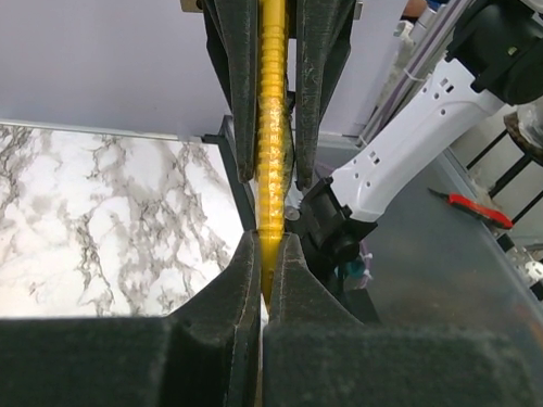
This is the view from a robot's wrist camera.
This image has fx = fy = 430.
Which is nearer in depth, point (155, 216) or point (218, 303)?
Point (218, 303)
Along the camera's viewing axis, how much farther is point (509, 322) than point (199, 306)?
0.610 metres
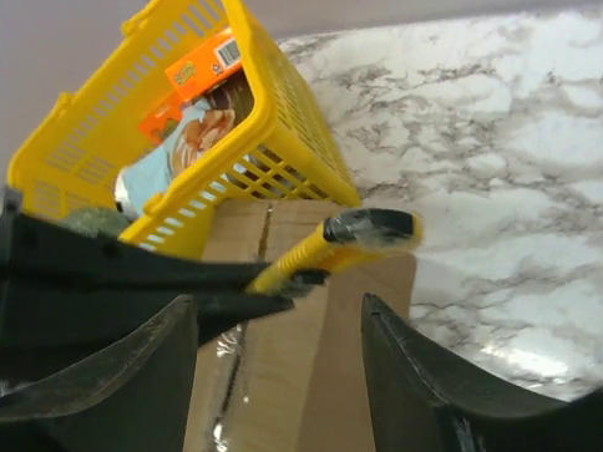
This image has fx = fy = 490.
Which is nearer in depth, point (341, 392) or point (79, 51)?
Point (341, 392)
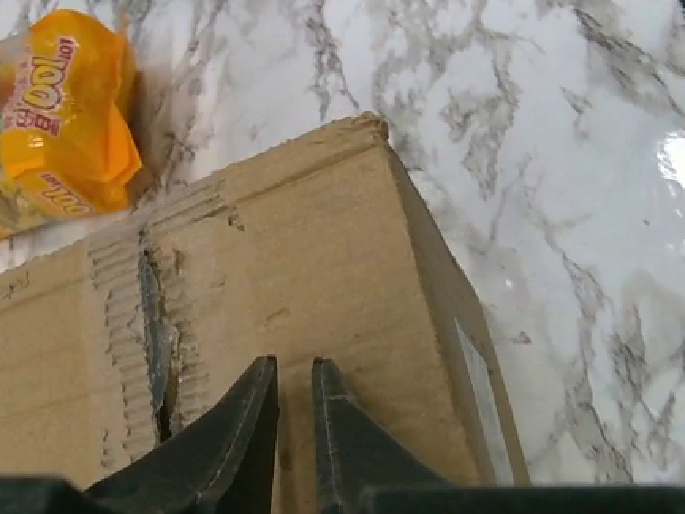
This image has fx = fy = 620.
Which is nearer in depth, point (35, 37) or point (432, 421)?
Point (432, 421)
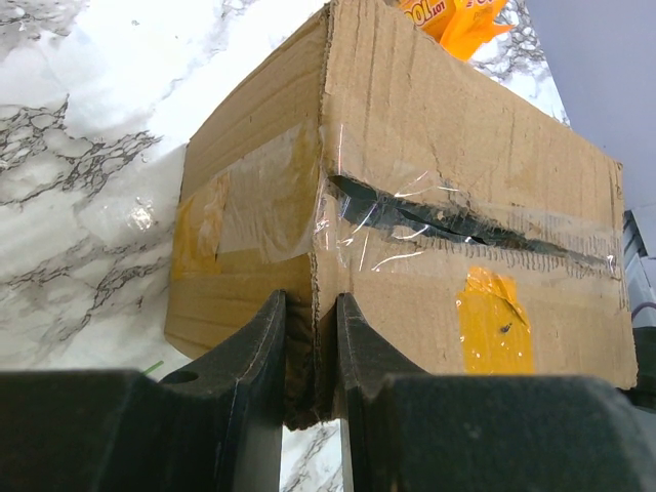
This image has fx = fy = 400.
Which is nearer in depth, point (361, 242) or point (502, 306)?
Point (361, 242)
